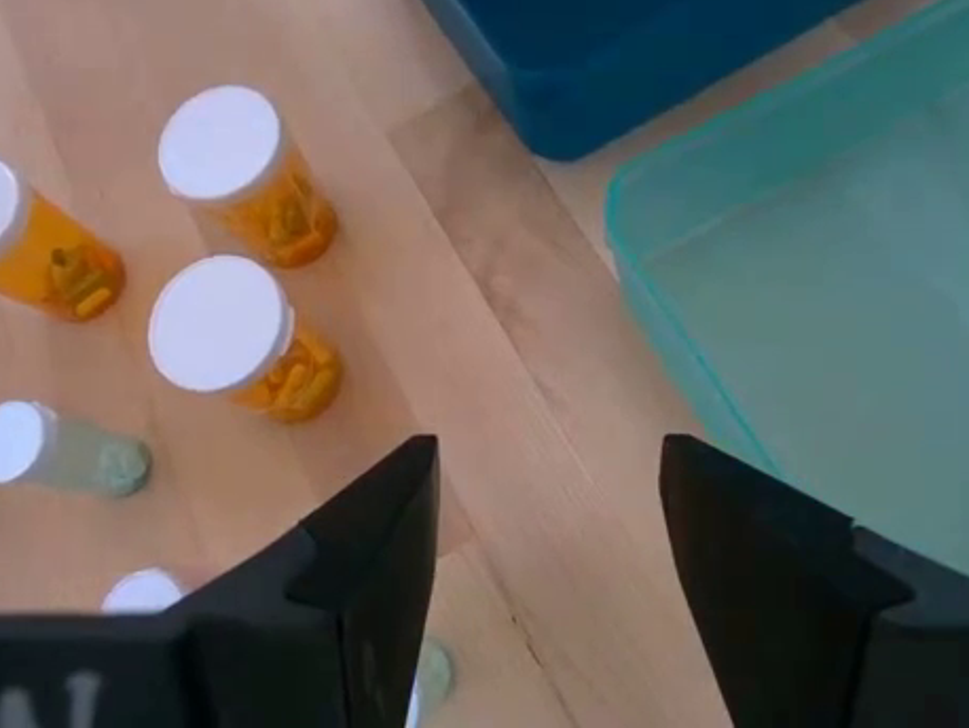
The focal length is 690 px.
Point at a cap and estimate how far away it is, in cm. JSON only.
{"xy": [223, 322], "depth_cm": 20.3}
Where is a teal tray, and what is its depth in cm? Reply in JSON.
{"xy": [887, 242], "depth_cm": 24.9}
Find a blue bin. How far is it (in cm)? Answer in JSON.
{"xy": [599, 79], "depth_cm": 23.0}
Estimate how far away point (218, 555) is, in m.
0.250
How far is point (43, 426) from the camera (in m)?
0.211
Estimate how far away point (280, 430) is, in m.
0.261
